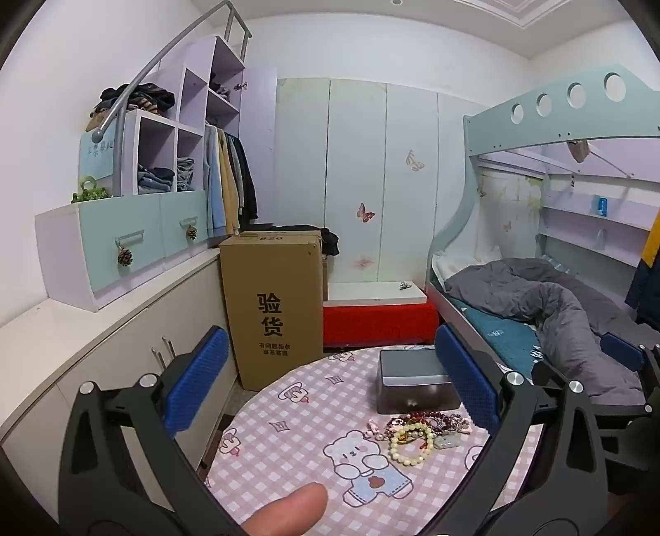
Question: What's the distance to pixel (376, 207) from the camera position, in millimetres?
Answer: 1688mm

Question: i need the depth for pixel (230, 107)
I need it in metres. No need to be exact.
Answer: 1.30m

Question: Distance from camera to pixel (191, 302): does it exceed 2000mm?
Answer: no

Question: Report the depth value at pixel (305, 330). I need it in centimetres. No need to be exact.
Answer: 113cm

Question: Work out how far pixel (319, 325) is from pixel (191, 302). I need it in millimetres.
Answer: 573mm

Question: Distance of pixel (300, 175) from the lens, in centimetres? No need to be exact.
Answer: 163cm

